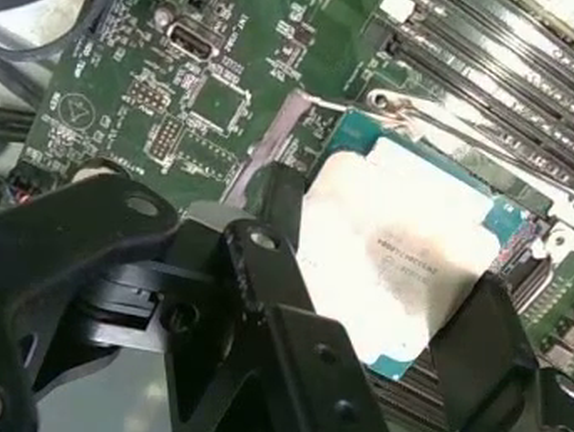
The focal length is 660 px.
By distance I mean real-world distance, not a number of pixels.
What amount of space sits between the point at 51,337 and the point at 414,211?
0.249 feet

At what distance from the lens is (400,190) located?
13.5 centimetres

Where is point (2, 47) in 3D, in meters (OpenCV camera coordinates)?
(-0.100, -0.058, 0.247)

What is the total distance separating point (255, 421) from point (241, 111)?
0.16 metres

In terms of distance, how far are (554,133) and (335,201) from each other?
0.402 feet

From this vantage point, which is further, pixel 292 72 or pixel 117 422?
pixel 117 422

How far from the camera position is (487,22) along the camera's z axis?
213 mm

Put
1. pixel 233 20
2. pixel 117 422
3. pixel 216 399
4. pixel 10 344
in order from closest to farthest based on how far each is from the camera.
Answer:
pixel 10 344
pixel 216 399
pixel 233 20
pixel 117 422

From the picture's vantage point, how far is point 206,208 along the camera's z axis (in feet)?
0.42

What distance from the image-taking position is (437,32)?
0.21 metres

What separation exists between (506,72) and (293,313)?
15.8cm

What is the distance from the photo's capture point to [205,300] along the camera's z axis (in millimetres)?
108

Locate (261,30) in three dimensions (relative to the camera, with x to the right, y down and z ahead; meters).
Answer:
(-0.008, -0.059, 0.222)

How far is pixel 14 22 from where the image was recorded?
24.2 cm

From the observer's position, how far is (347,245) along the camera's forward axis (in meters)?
0.14

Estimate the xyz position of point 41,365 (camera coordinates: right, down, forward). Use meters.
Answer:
(-0.034, 0.021, 0.094)

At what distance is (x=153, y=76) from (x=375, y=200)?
12.2 cm

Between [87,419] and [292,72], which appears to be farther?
[87,419]

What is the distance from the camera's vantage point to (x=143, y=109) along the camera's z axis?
0.772ft

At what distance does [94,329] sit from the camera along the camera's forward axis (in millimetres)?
102

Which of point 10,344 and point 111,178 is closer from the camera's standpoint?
point 10,344

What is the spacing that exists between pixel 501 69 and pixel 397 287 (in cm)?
10.8

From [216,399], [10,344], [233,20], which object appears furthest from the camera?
[233,20]
